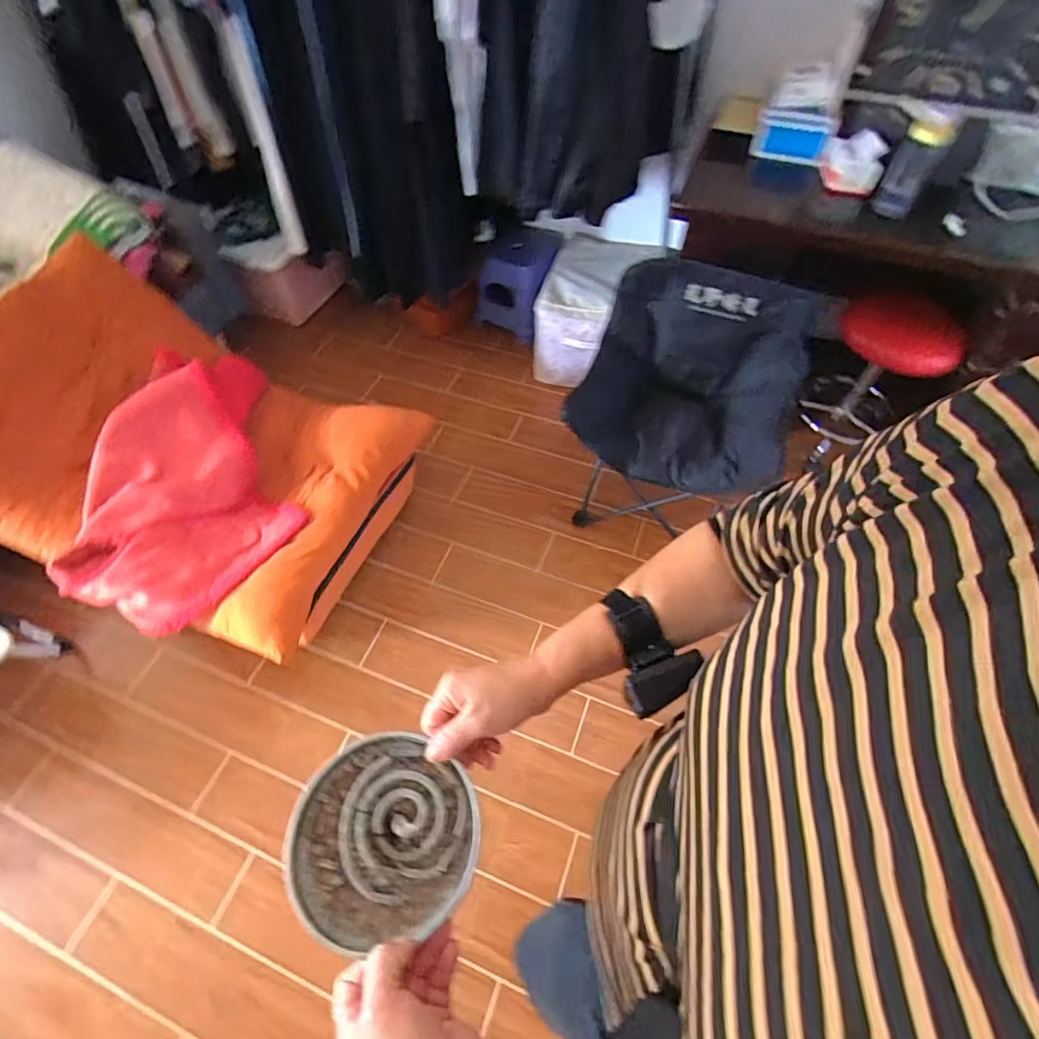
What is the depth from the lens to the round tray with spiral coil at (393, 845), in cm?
40.8
